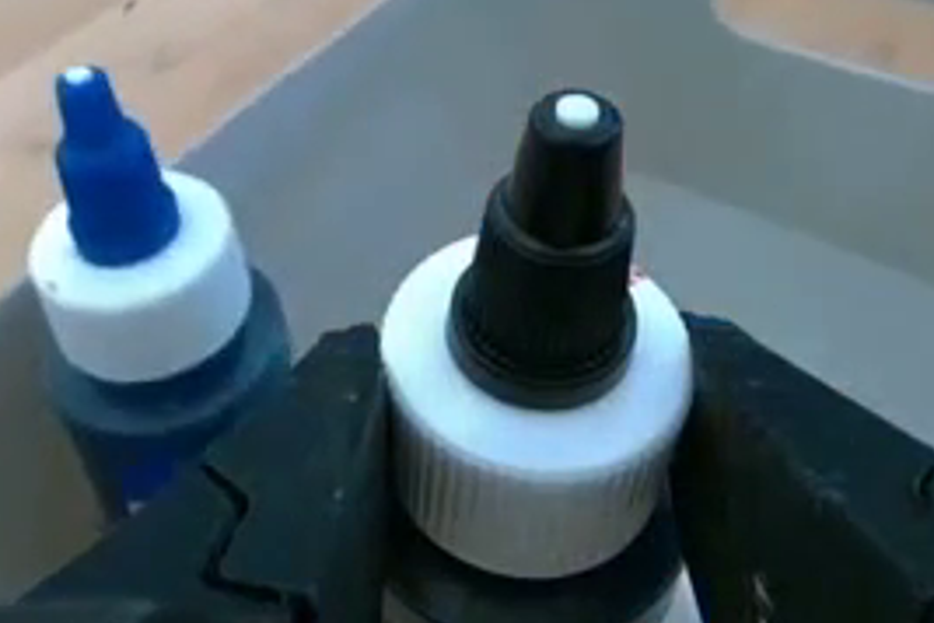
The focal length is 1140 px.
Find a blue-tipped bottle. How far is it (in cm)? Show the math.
Pixel: (124, 271)
Edges: (46, 315), (232, 226)
Apparent size = sqrt((232 - 46)^2 + (315 - 226)^2) = 206 px
Physical size: about 2.6 cm
Distance = focal length * physical size / apparent size = 1140 * 2.6 / 206 = 14.4 cm
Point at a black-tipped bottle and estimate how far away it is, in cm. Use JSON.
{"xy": [547, 355], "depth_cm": 9.2}
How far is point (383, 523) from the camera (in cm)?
9.1
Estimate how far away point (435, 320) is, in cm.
10.1
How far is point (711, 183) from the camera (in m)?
0.278
